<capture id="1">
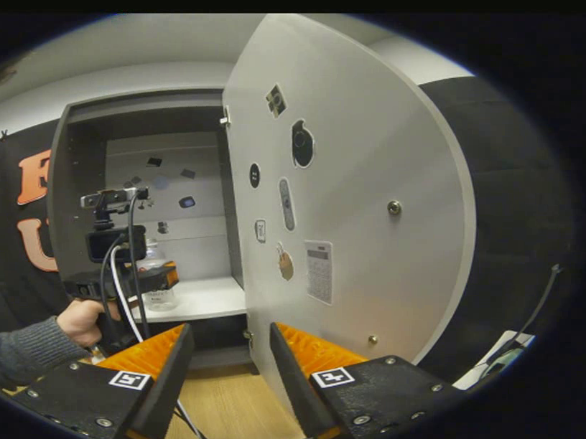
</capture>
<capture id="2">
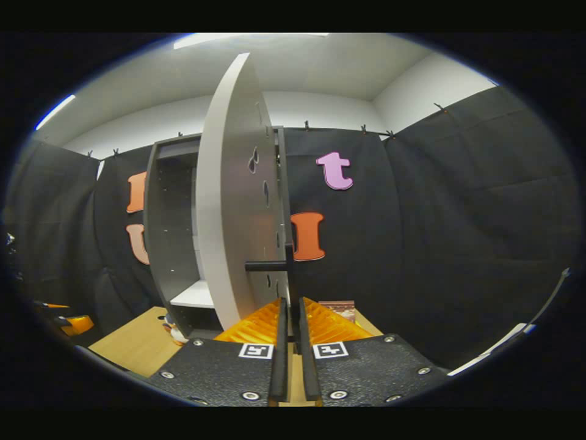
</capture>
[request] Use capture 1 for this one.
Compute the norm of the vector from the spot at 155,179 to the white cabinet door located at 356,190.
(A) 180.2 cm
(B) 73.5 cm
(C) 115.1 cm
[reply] B
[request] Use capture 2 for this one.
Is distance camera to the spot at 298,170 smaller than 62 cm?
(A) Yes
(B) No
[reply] B
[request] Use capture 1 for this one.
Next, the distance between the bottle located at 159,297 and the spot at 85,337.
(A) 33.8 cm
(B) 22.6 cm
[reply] A
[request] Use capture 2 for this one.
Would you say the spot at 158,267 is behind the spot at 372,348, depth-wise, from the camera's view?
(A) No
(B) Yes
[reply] B
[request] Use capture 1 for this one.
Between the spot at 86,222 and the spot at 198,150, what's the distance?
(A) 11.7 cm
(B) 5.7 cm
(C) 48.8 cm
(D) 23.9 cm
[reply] C
